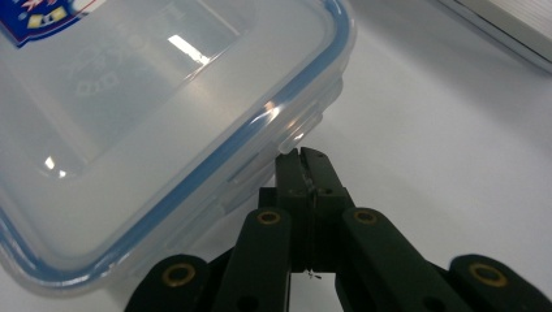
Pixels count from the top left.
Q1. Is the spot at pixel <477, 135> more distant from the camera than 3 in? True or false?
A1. true

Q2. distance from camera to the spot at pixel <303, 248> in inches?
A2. about 3.1 in

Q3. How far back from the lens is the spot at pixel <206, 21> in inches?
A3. about 6.7 in

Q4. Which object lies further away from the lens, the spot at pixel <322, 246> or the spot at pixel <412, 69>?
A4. the spot at pixel <412, 69>

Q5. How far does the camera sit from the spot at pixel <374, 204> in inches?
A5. about 5.8 in

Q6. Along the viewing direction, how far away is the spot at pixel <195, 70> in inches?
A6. about 6.5 in

